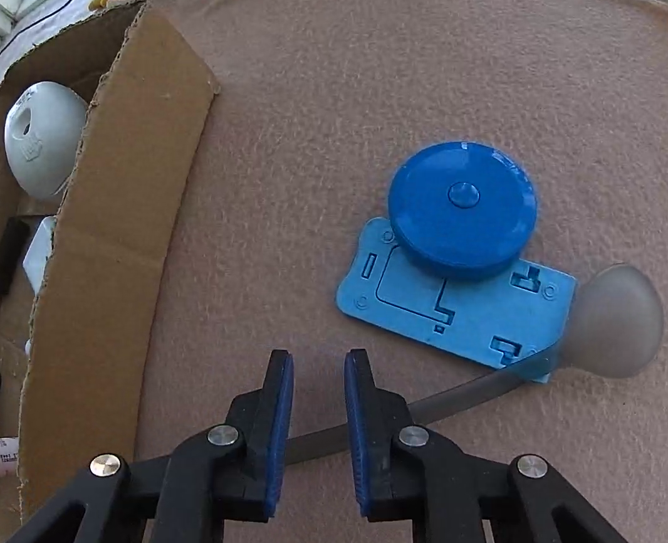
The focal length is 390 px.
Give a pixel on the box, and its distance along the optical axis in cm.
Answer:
(115,215), 12.2 cm

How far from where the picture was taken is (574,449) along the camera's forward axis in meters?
0.10

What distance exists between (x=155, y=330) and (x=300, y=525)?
0.10m

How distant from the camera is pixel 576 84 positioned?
12.9 cm

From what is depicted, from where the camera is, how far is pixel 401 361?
0.13 meters

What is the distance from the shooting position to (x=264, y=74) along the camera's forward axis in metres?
0.17

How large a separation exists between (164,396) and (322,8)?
20.7 centimetres

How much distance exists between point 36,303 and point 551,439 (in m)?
0.17

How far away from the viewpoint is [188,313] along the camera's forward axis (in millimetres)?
152

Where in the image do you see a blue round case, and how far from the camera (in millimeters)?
(463, 208), 115 millimeters

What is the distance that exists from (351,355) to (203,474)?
0.06 metres

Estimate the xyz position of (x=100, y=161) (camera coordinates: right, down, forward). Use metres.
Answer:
(-0.079, -0.037, 0.110)

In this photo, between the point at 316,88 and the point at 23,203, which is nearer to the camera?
the point at 316,88

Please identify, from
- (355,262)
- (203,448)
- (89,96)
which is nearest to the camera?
(203,448)

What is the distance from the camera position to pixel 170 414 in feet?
0.47

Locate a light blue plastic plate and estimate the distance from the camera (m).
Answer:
(453, 305), 0.121 m

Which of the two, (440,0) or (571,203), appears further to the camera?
(440,0)

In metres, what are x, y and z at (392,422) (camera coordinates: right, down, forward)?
(0.014, 0.036, 0.086)

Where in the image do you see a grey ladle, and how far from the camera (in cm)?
(614, 320), 9.9 cm

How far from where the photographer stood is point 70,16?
0.936ft

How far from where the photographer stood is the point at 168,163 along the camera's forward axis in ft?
0.48
